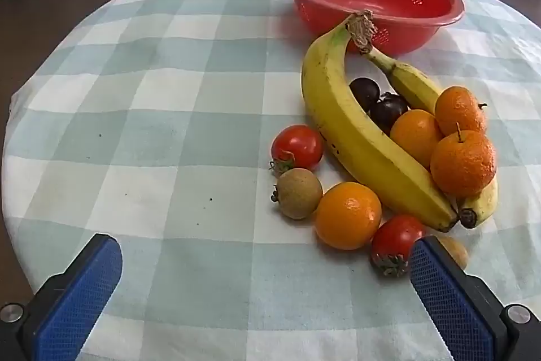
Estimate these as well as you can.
[request] Given the red bowl at 408,3 and the green-and-white checked cloth at 141,133, return the one closer to the camera. Reply in plain English.
[reply] Weighing the red bowl at 408,3 against the green-and-white checked cloth at 141,133 for camera distance, the nearer is the green-and-white checked cloth.
[request] Quick one: is the orange at 348,214 under 0.6 inches wide? Return a boolean.
[reply] false
